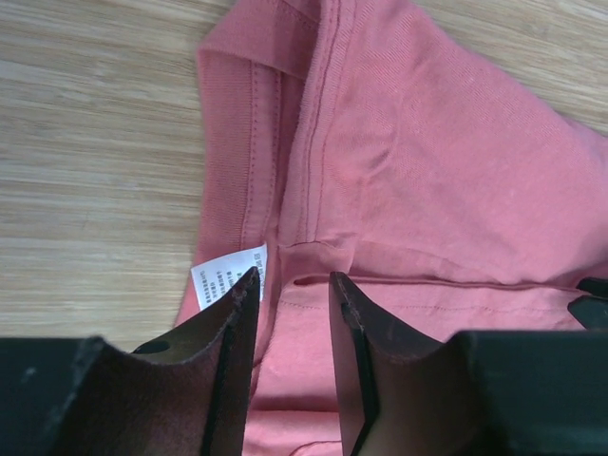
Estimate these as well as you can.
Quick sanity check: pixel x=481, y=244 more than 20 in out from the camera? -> No.
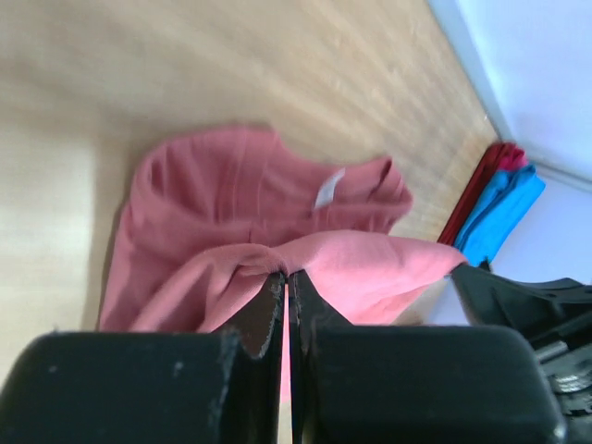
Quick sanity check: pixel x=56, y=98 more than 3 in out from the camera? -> Yes.
